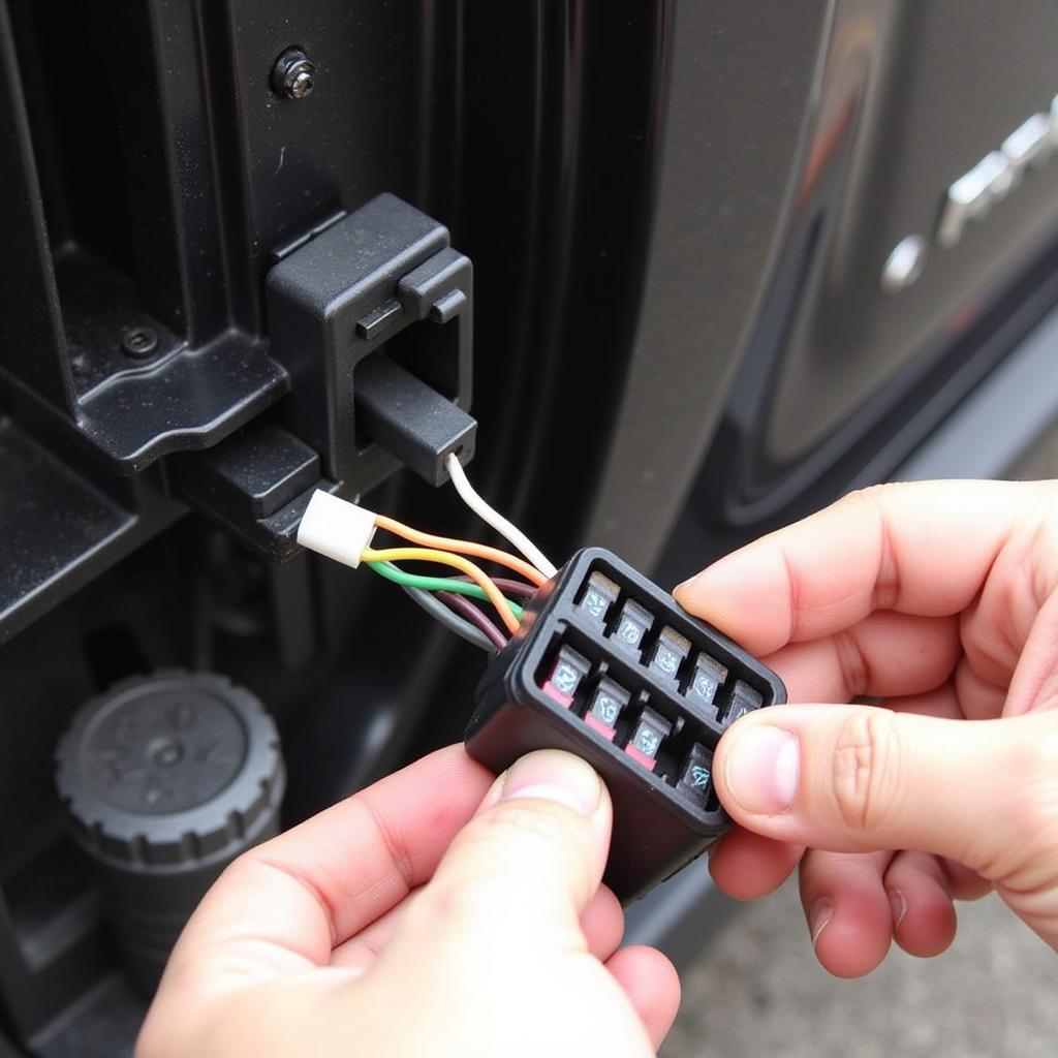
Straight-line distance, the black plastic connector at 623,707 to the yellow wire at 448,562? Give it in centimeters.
4.5
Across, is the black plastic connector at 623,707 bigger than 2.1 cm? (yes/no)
Yes
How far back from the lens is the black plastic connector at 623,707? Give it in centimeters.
39.0
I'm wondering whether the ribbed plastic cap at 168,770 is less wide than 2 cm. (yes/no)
No
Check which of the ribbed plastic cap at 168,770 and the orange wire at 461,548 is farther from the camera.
ribbed plastic cap
